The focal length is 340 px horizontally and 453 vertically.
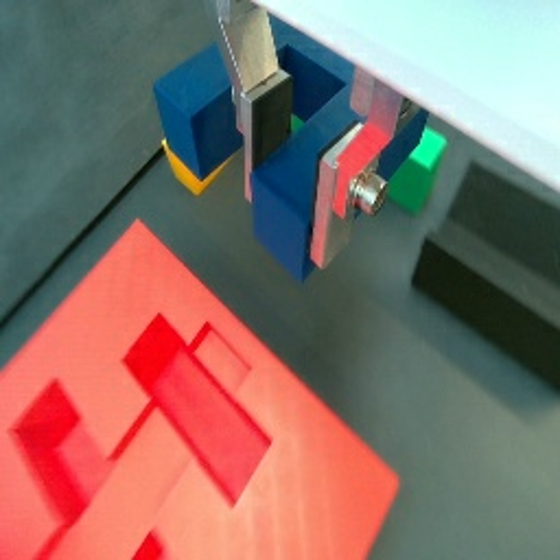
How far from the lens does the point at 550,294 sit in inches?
10.16

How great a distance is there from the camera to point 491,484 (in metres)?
0.220

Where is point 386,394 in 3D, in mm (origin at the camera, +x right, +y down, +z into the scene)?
(82, 62, 249)

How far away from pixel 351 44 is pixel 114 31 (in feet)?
1.195

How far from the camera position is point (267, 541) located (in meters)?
0.175

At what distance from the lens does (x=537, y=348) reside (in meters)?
0.227

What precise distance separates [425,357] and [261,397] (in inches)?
5.21

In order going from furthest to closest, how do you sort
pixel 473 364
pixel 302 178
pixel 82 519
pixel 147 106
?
pixel 147 106 → pixel 473 364 → pixel 82 519 → pixel 302 178

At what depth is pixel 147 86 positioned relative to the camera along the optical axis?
36.3 cm

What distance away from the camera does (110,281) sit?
25.1 centimetres

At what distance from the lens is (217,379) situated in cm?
22.3

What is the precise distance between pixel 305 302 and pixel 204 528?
0.150 metres

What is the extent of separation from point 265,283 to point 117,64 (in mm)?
232

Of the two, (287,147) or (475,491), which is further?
(475,491)

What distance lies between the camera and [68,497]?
8.67 inches

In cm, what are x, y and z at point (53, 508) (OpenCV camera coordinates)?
(-12.6, 9.7, 19.5)

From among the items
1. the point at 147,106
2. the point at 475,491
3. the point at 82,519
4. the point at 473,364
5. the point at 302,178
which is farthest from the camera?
the point at 147,106

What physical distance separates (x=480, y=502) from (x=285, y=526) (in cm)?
13.2

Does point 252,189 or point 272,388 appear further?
point 272,388

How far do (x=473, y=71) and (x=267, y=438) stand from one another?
0.182 m

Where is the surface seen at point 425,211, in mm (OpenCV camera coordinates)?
(138, -49, 309)

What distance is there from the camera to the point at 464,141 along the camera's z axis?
1.102ft

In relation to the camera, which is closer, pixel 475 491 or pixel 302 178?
pixel 302 178
